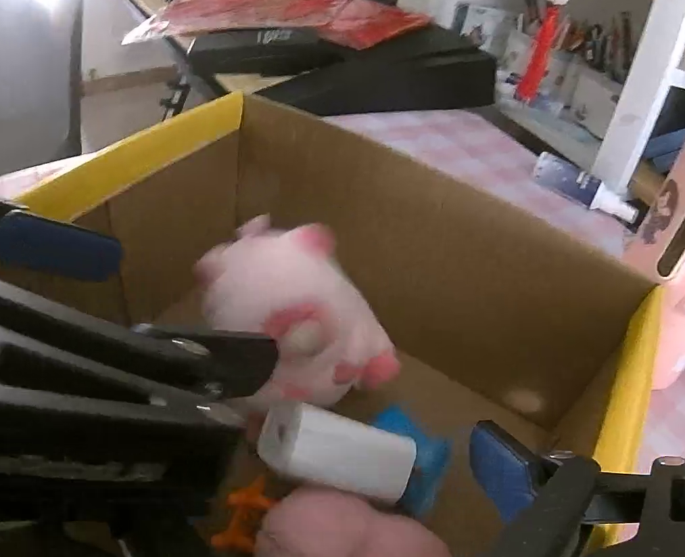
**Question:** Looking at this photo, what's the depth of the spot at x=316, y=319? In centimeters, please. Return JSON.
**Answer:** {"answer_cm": 17.5}

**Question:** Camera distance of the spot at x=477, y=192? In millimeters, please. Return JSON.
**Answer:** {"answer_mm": 216}

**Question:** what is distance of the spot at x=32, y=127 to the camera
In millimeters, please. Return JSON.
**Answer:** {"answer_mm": 950}

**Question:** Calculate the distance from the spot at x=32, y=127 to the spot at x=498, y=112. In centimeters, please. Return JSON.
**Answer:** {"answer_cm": 96.8}

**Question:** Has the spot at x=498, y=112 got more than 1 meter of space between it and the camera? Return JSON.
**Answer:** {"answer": false}

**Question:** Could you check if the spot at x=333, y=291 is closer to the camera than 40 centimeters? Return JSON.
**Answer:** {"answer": true}

